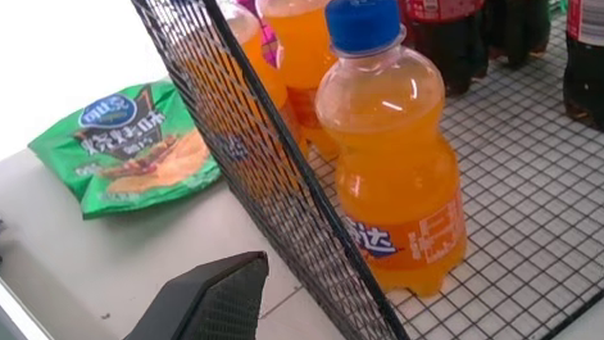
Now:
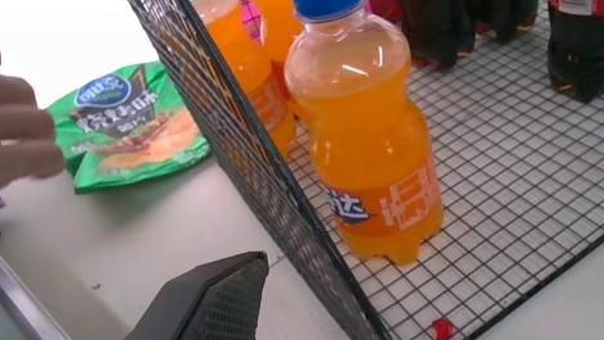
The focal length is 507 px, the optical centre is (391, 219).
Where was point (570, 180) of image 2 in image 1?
[591, 210]
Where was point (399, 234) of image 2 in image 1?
[425, 267]
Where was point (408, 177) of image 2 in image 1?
[438, 211]
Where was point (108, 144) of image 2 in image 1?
[114, 166]
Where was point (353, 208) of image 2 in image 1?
[380, 242]
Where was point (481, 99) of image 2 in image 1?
[496, 126]
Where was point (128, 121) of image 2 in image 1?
[135, 142]
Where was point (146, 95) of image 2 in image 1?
[153, 116]
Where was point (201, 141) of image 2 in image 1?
[212, 165]
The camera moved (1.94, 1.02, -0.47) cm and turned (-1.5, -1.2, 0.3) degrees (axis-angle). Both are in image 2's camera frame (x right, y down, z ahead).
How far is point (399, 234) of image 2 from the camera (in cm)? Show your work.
Same point in image 1: (425, 267)
Lens distortion: small
Corrected for the turn = (425, 267) rotated by (1.5, 1.2, -0.3) degrees = (436, 253)
Parallax in x = 436 − 399 = 37 px
Pixels from centre = 436 − 391 = 45 px
Depth = (focal length × move right − pixels from centre × move ahead) / parallax = (507 × 1.94 − 45 × (-0.47)) / 37 = (983.58 − (-21.15)) / 37 = 1004.73 / 37 = 27.2 cm
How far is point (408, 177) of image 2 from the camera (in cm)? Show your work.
Same point in image 1: (438, 211)
Lens distortion: small
Corrected for the turn = (438, 211) rotated by (1.5, 1.2, -0.3) degrees = (449, 197)
Parallax in x = 449 − 408 = 41 px
Pixels from centre = 449 − 391 = 58 px
Depth = (focal length × move right − pixels from centre × move ahead) / parallax = (507 × 1.94 − 58 × (-0.47)) / 41 = (983.58 − (-27.26)) / 41 = 1010.84 / 41 = 24.7 cm
